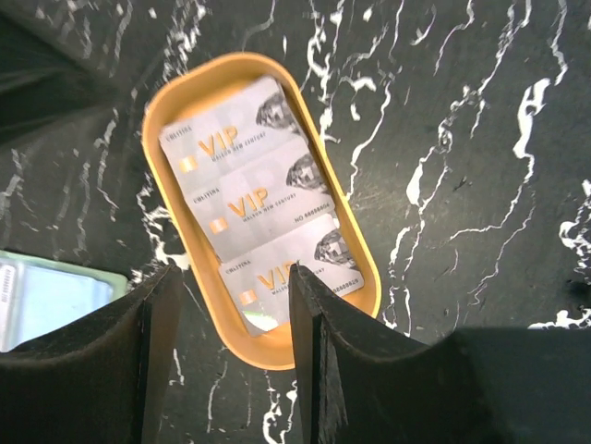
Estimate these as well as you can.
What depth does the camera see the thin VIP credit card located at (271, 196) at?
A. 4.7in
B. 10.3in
B. 10.3in
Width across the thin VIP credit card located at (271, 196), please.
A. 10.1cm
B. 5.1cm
B. 5.1cm
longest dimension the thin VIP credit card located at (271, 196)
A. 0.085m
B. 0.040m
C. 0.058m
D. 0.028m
A. 0.085m
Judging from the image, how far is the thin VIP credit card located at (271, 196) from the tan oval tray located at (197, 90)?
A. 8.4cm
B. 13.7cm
A. 8.4cm
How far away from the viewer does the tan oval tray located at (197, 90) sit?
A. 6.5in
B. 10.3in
B. 10.3in
